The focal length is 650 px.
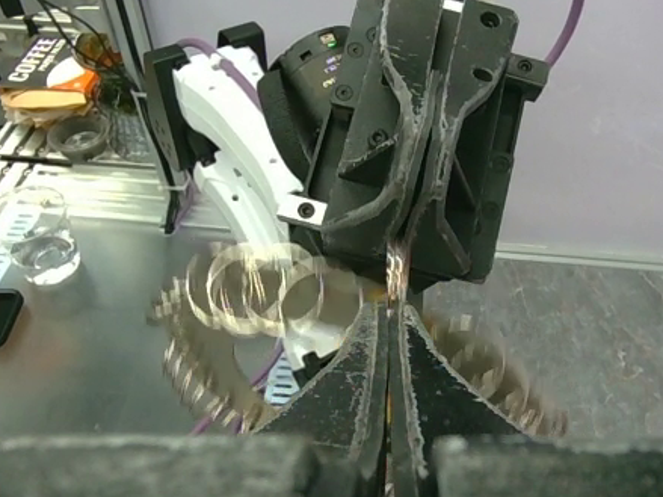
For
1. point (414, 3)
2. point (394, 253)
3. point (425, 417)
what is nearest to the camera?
point (425, 417)

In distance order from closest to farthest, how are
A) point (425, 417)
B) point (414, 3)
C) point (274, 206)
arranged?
point (425, 417), point (414, 3), point (274, 206)

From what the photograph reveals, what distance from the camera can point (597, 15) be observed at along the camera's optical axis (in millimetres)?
615

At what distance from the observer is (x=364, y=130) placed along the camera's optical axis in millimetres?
220

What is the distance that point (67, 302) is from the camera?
0.78 m

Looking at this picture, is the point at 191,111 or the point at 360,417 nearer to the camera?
the point at 360,417

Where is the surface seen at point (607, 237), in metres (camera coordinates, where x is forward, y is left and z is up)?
(0.840, -0.372, 0.014)

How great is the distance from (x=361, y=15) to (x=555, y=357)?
0.56 m

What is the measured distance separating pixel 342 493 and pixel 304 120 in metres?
0.29

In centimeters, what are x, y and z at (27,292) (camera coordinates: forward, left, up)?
(79.2, 34.8, -5.1)

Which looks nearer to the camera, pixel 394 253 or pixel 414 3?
pixel 394 253

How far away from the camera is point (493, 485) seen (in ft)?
0.11

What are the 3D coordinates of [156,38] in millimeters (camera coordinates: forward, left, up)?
(718, 185, 226)

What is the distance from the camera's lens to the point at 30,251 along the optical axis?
0.78 m

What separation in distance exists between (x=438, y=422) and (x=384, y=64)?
0.15 meters

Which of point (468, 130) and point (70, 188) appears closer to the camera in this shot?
point (468, 130)

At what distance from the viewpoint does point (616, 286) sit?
2.506ft

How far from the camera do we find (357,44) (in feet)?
0.79

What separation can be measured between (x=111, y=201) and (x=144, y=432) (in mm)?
344

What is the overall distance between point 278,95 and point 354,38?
94 mm

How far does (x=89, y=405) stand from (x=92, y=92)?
17.88 inches

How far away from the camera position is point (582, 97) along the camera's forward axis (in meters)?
0.69

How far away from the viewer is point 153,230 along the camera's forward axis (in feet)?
2.79
